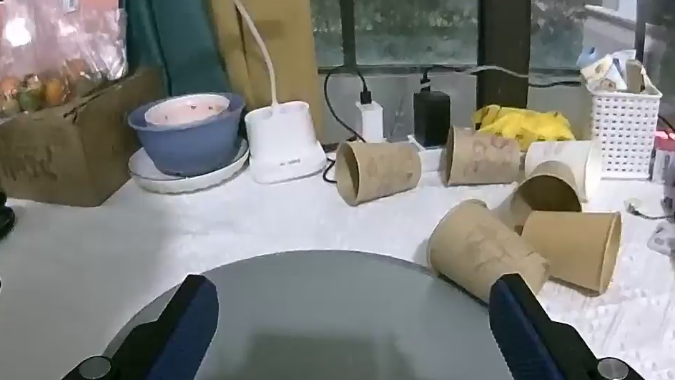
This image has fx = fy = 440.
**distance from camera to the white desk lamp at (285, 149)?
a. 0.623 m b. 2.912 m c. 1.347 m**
a. 0.623 m

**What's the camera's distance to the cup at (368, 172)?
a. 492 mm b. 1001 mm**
a. 492 mm

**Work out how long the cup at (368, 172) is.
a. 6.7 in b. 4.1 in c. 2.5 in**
b. 4.1 in

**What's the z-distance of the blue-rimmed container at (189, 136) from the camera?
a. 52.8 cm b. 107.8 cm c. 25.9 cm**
a. 52.8 cm

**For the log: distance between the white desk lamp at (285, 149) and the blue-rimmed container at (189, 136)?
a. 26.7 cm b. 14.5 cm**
b. 14.5 cm

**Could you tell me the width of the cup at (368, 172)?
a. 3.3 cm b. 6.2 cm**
b. 6.2 cm

